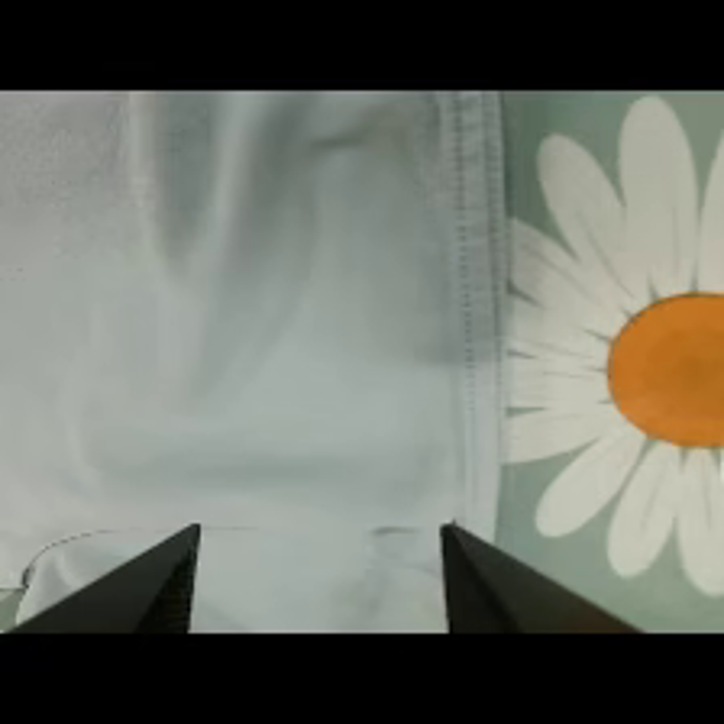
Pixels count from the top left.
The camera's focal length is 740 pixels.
Between the surface at 496,260 and the surface at 383,376, the one closer to the camera is the surface at 496,260.
The real-world distance between the surface at 496,260 and the surface at 43,392 is approximately 18 centimetres.
From the look of it, the surface at 176,156 is 21 centimetres from the camera.
Looking through the camera, the surface at 43,392 is about 28 centimetres away.
